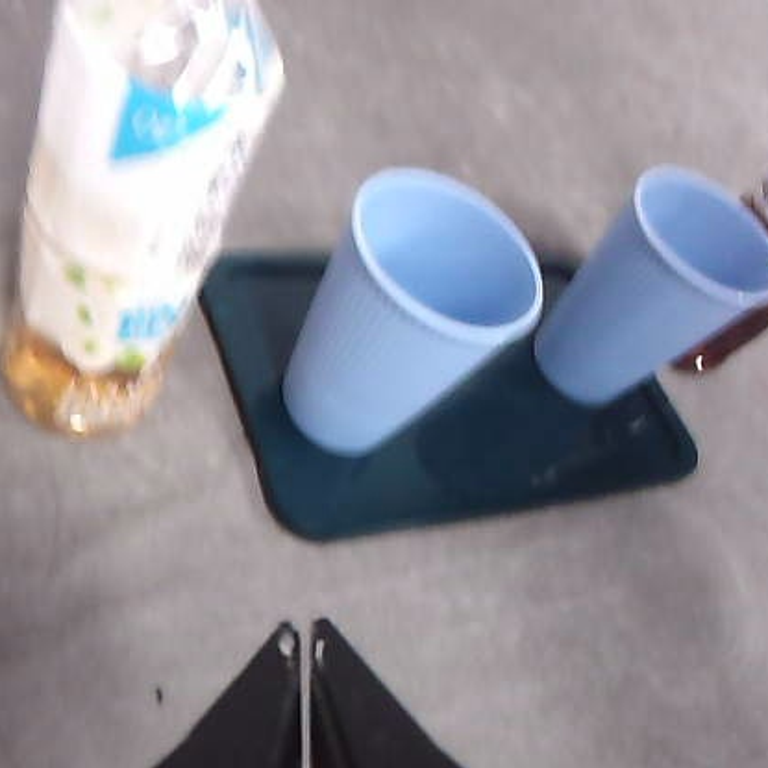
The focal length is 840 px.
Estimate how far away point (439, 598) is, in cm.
37.4
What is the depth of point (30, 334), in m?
0.307
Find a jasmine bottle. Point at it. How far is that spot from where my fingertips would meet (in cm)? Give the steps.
Where the fingertips would meet: pixel (312, 647), depth ~ 12.3 cm
Jasmine bottle: pixel (136, 206), depth ~ 24.6 cm
Ahead = object depth - fingertip depth = 24.6 - 12.3 = 12.3 cm
Right of the fingertips ~ -5.1 cm
Down from the fingertips ~ -10.0 cm
Total distance = sqrt(ahead**2 + right**2 + down**2) = sqrt(12.3**2 + (-5.1)**2 + (-10.0)**2) = 16.7 cm
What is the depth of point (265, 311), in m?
0.420
